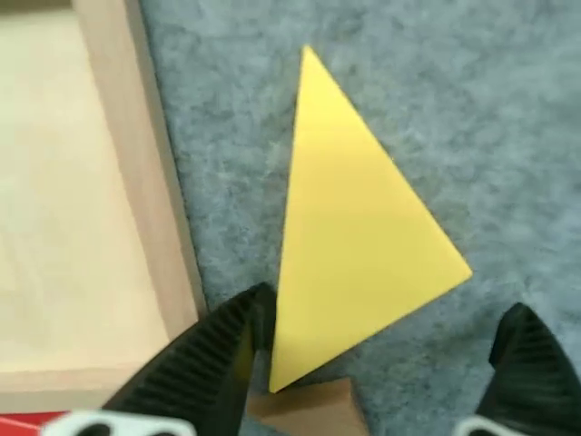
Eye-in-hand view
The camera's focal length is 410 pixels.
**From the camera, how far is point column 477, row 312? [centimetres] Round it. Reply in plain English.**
I'd say 12 centimetres.

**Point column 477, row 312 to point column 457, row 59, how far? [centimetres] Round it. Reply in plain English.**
Roughly 7 centimetres in a straight line.

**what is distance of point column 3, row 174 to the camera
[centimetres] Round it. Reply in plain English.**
About 10 centimetres from the camera.

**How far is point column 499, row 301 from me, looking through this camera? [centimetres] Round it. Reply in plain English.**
12 centimetres, roughly.

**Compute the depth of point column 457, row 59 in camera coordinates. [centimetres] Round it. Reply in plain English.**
Somewhere near 9 centimetres.

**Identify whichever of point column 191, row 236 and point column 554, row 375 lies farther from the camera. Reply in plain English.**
Point column 191, row 236 is farther.

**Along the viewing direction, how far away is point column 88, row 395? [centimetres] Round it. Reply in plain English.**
12 centimetres from the camera.

